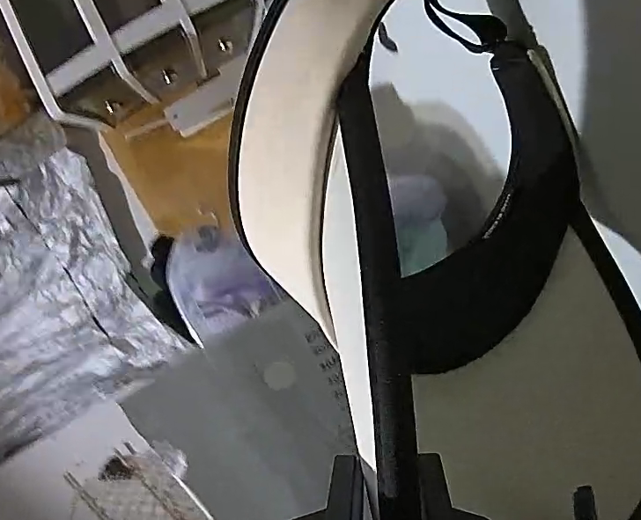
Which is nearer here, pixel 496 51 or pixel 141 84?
pixel 496 51

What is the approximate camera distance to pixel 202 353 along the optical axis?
33.5 centimetres

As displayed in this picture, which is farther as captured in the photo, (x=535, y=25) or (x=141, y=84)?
(x=141, y=84)

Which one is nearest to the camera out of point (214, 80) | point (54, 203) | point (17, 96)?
point (17, 96)

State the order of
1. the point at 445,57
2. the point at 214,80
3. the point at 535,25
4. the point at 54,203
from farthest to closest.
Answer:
the point at 54,203 > the point at 214,80 > the point at 445,57 > the point at 535,25

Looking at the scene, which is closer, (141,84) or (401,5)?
(401,5)

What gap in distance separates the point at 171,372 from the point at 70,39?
1.556 ft

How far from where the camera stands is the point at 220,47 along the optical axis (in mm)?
743

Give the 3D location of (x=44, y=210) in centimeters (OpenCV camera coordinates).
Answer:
(-63.4, -12.8, 113.3)

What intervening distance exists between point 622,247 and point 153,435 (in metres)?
0.291

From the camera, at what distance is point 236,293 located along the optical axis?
345 millimetres

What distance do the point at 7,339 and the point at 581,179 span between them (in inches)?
53.61

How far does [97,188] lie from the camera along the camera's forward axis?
1.147m

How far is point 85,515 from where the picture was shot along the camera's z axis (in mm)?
1292

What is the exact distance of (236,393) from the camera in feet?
1.115

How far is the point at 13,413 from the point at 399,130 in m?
1.278

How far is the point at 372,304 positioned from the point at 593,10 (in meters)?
0.151

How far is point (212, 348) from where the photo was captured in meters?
0.336

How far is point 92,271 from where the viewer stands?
3.972 ft

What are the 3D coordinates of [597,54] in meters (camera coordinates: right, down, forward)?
(0.102, -0.083, 0.179)

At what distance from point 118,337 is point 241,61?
711 mm

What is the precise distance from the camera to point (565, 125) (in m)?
0.220

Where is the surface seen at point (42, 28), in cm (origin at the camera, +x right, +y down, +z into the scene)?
(-34.8, -29.4, 56.8)
